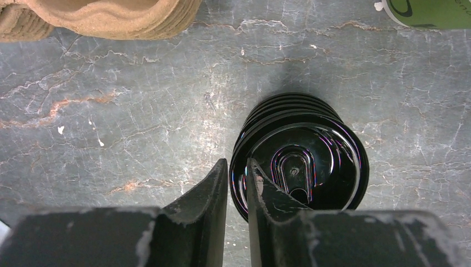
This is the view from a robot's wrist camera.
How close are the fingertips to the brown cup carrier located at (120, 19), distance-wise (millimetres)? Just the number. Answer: 107
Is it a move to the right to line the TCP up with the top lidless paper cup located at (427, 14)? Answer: Yes.
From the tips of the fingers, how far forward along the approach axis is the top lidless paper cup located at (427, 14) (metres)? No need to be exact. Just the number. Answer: 0.06
